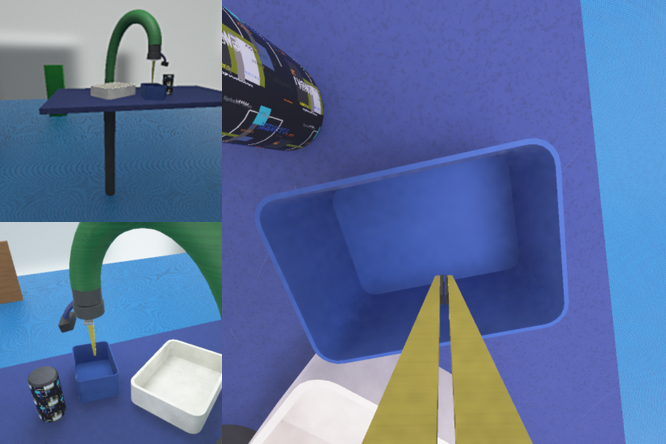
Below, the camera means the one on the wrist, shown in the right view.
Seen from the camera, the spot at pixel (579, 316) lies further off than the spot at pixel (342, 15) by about 6.4 cm.
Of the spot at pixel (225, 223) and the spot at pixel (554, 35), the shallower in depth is the spot at pixel (554, 35).
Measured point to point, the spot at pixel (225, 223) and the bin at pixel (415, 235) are 17.0 cm apart.
